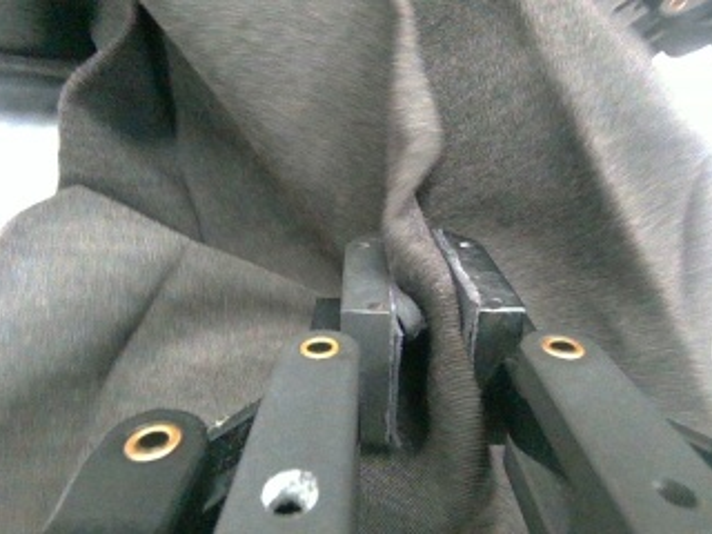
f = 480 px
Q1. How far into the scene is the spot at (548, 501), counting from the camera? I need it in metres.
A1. About 0.063 m.

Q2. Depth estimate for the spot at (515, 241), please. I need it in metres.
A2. I'd say 0.125 m.

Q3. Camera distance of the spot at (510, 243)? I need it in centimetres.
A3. Maybe 12.5 cm.

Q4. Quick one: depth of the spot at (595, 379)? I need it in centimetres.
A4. The depth is 6.7 cm.

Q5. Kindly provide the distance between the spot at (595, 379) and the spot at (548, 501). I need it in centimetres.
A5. Just about 1.8 cm.

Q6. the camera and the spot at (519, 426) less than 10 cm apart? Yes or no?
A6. Yes

